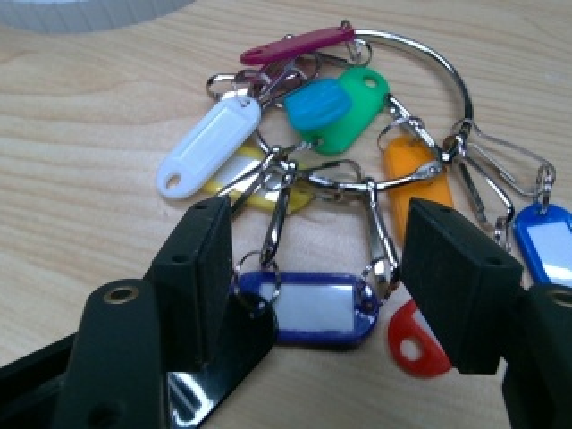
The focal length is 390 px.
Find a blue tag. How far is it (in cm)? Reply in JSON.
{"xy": [551, 240], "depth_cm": 13.0}
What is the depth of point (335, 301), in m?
0.120
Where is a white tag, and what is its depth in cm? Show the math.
Pixel: (226, 127)
Endpoints: (161, 193), (253, 101)
Size in pixels = √((253 - 161)² + (193 - 101)²) = 130 px
Real size ≈ 4.8 cm
Depth = focal length × real size / size in pixels = 390 × 4.8 / 130 = 14.4 cm
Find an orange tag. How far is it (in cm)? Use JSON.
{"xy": [406, 154], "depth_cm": 14.3}
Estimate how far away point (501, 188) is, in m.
0.141
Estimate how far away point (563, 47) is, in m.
0.174
